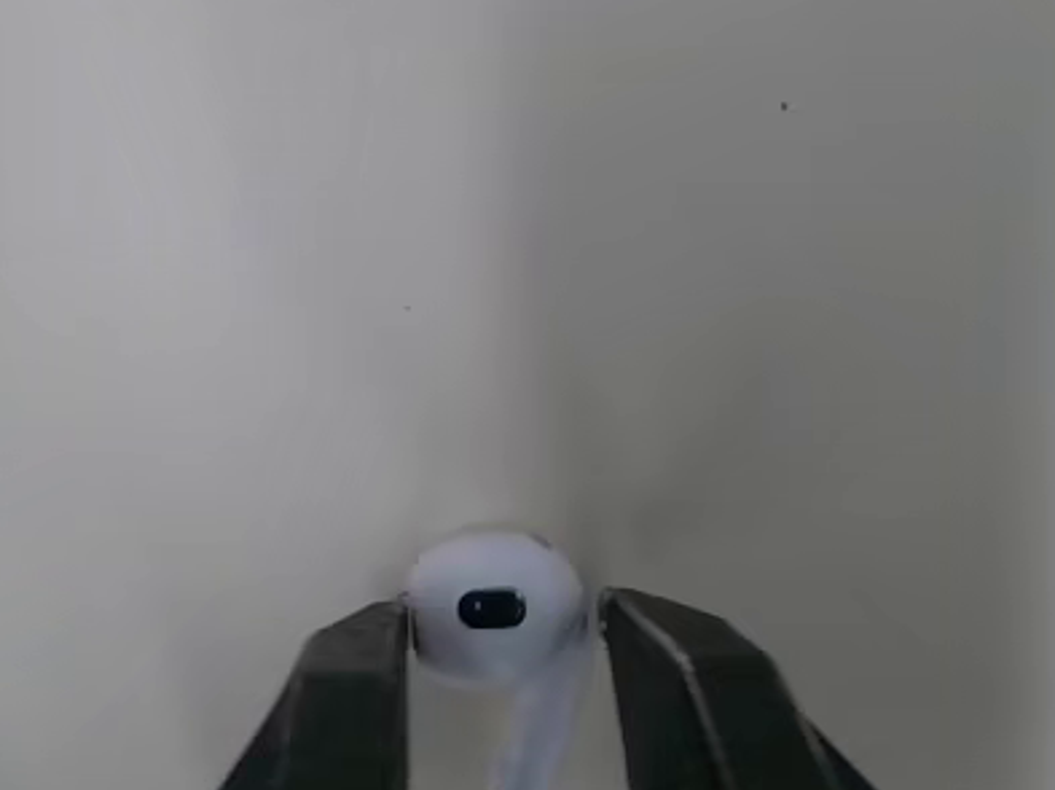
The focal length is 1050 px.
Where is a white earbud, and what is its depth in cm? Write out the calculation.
Location: (500, 608)
Endpoints: (459, 535), (563, 750)
Span in pixels = √((563 - 459)² + (750 - 535)²) = 239 px
Real span ≈ 2.5 cm
Depth = focal length × real span / span in pixels = 1050 × 2.5 / 239 = 11.0 cm
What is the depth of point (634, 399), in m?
0.099
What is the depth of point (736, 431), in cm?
10.0
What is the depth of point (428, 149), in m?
0.091
